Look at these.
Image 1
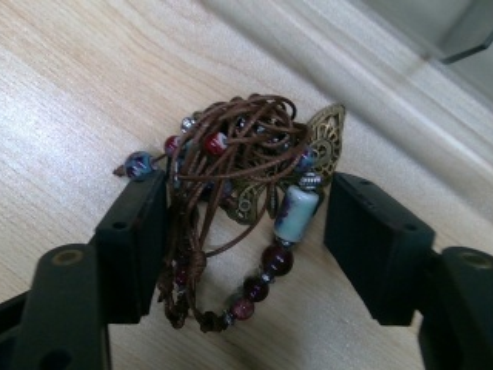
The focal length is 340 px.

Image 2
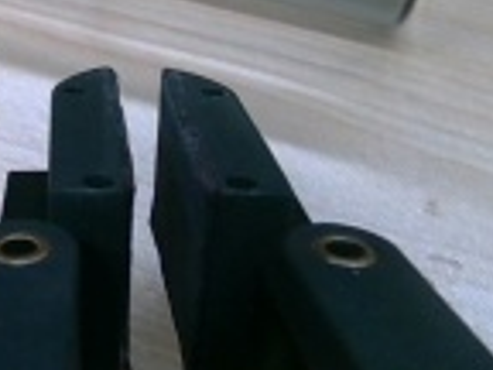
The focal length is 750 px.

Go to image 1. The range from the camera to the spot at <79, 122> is 4.0 in.
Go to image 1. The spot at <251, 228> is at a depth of 4.2 in.
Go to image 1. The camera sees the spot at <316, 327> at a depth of 4.5 in.
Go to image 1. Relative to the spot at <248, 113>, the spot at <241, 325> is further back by 1.3 in.
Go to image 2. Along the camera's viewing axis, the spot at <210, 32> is 5.8 in out.
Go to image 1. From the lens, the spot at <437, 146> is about 4.3 in away.
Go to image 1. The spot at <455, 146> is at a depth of 4.3 in.
